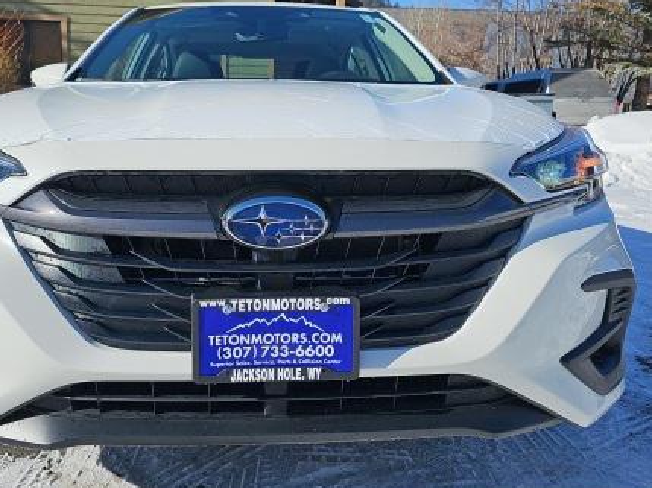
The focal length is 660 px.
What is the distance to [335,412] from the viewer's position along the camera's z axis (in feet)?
5.21

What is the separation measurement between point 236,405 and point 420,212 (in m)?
0.62

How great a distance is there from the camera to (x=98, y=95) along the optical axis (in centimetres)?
197

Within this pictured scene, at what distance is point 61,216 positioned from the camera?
143 centimetres

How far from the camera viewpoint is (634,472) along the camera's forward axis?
199 cm

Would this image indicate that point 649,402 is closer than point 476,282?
No

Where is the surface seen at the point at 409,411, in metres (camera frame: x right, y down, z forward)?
(0.20, 0.39, 1.60)

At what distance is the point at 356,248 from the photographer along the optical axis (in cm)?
154

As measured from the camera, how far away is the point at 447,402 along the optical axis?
1.61 metres

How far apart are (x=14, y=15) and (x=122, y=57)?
10645mm

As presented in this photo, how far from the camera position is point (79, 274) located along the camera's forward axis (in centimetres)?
148

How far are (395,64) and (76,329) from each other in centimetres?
192

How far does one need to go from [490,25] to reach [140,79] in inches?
1077

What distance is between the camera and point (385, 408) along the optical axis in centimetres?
160

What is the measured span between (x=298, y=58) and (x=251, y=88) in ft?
3.05

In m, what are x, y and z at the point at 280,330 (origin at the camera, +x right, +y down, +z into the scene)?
(-0.10, 0.19, 1.48)

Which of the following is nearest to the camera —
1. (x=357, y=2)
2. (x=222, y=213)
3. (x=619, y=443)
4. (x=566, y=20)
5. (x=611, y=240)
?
(x=222, y=213)

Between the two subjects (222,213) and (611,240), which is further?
(611,240)

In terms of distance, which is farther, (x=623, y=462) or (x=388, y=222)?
(x=623, y=462)

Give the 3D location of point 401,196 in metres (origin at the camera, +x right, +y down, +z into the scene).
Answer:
(0.18, -0.11, 1.54)

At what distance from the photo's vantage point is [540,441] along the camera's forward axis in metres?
2.13

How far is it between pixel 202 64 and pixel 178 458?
5.10 feet

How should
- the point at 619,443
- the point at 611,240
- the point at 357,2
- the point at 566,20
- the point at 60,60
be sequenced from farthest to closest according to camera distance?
the point at 566,20 > the point at 357,2 > the point at 60,60 > the point at 619,443 > the point at 611,240
